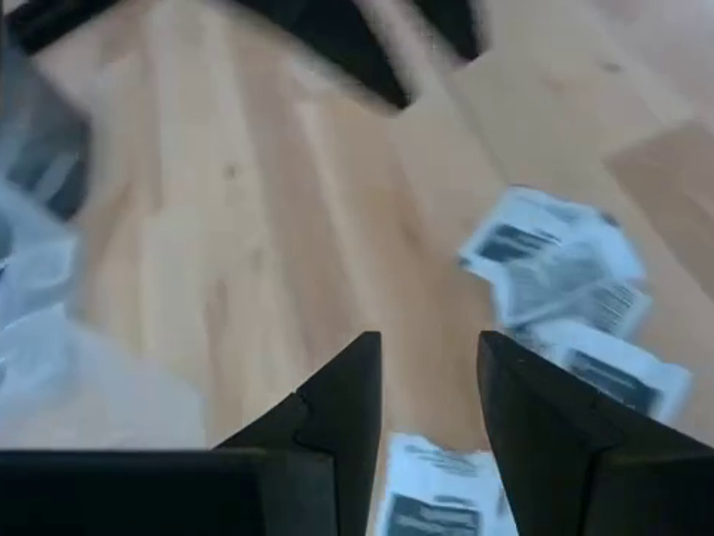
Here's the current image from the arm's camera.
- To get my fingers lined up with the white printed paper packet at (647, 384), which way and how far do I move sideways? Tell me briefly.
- 83 mm right, approximately.
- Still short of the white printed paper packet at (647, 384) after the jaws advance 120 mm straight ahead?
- no
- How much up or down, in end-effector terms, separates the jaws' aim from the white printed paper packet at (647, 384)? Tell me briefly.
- Offset is 41 mm down.
